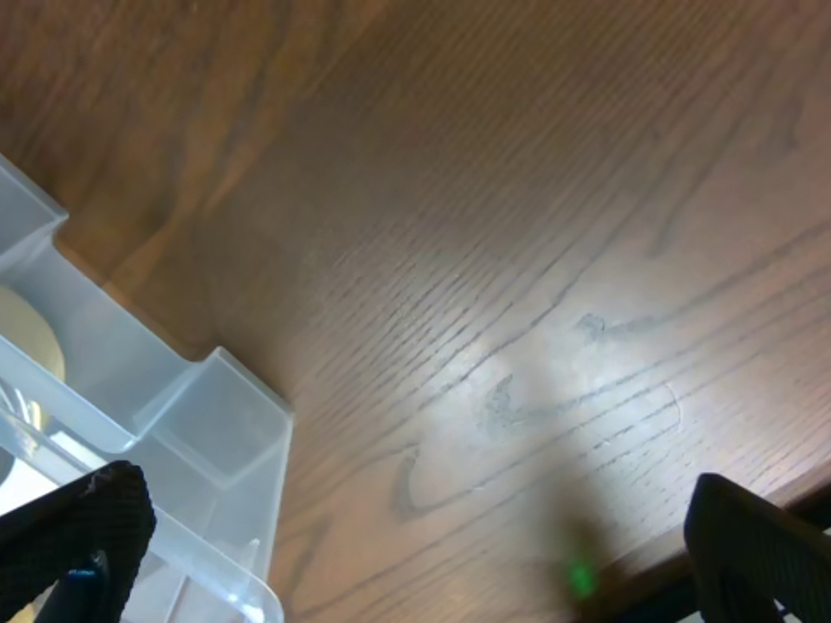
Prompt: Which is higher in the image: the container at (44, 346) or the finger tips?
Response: the container at (44, 346)

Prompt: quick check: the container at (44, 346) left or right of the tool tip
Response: left

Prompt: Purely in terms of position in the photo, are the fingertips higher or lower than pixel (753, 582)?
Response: higher

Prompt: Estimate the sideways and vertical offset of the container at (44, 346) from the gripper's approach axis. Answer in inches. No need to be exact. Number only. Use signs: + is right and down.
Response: [-8, 3]

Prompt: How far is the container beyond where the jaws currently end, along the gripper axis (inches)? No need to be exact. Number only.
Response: 8

